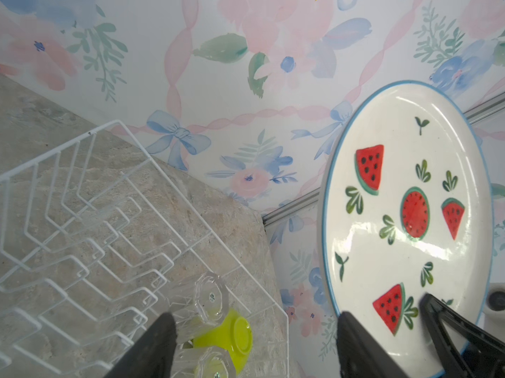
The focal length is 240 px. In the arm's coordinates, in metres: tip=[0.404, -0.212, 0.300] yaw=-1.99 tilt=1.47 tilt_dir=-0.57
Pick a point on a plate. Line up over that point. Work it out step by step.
Plate: at (408, 220)
Spot straight below the gripper: below the image
Error right in the image ≈ 0.102 m
Error up in the image ≈ 0.094 m
Image right, in the arm's axes = (cos(yaw), sin(yaw)) = (cos(-1.99), sin(-1.99)) = (-0.407, -0.913)
Image up, in the arm's axes = (-sin(yaw), cos(yaw)) = (0.913, -0.407)
Move = error right * image right + error up * image up = 0.102 * (-0.407, -0.913) + 0.094 * (0.913, -0.407) = (0.044, -0.131) m
Goal = tip + move = (0.404, -0.212) + (0.044, -0.131) = (0.448, -0.343) m
Distance to move = sqrt(0.044^2 + (-0.131)^2) = 0.138 m
Lined up to begin with (within 0.02 m)? 0.138 >= 0.02, so no
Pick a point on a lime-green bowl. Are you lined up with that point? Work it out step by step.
Lime-green bowl: at (232, 334)
Spot straight below the gripper: below the image
Error right in the image ≈ 0.223 m
Error up in the image ≈ 0.126 m
Image right, in the arm's axes = (cos(yaw), sin(yaw)) = (cos(-1.99), sin(-1.99)) = (-0.407, -0.913)
Image up, in the arm's axes = (-sin(yaw), cos(yaw)) = (0.913, -0.407)
Move = error right * image right + error up * image up = 0.223 * (-0.407, -0.913) + 0.126 * (0.913, -0.407) = (0.024, -0.255) m
Goal = tip + move = (0.404, -0.212) + (0.024, -0.255) = (0.428, -0.467) m
Distance to move = sqrt(0.024^2 + (-0.255)^2) = 0.256 m
Lined up (within 0.02 m)? 0.256 >= 0.02, so no
